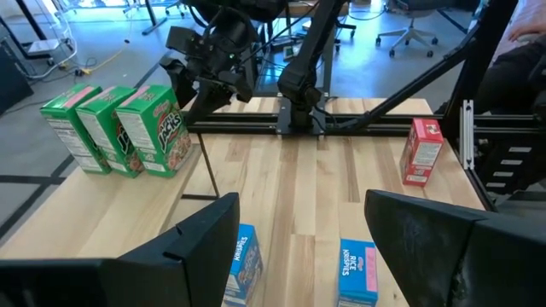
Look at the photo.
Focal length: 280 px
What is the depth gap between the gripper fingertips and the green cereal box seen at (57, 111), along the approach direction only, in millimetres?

262 millimeters

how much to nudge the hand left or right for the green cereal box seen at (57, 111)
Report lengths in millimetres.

left by 299 millimeters

